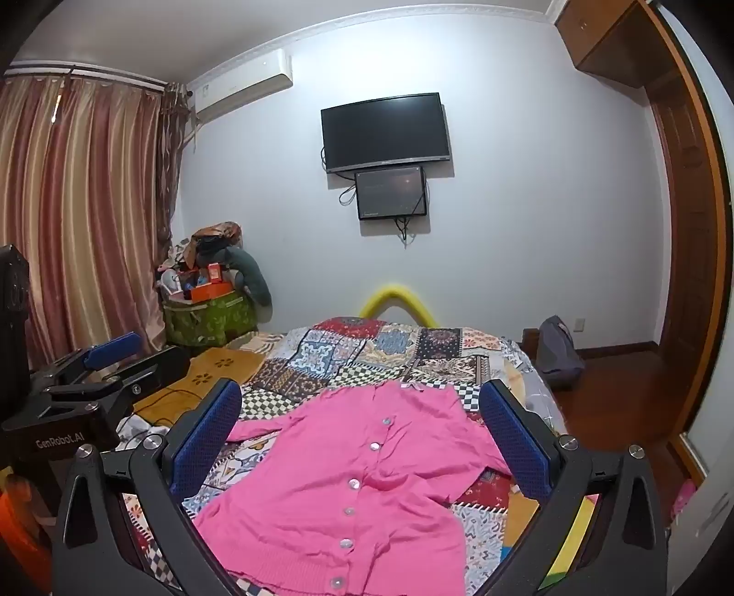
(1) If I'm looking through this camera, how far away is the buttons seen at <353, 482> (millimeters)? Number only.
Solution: 341
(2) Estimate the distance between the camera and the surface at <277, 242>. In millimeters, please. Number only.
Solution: 1844
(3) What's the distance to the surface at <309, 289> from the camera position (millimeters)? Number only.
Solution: 1872
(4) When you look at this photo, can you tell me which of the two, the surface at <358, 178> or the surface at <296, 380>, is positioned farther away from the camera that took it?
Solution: surface at <358, 178>
